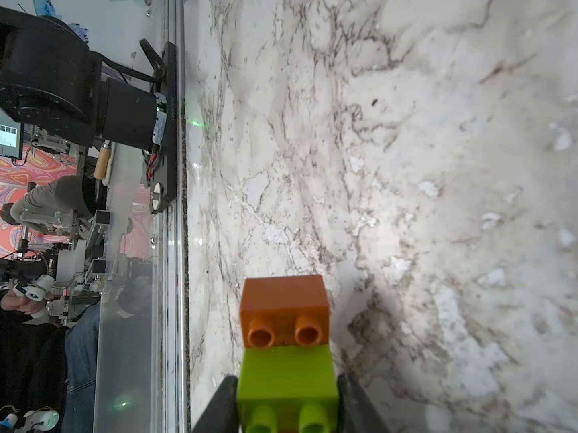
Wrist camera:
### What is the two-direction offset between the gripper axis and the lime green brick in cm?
right 0.2, then up 1.5

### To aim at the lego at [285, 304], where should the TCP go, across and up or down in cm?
right 0.1, then up 2.9

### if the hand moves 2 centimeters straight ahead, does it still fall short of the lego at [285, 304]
No.

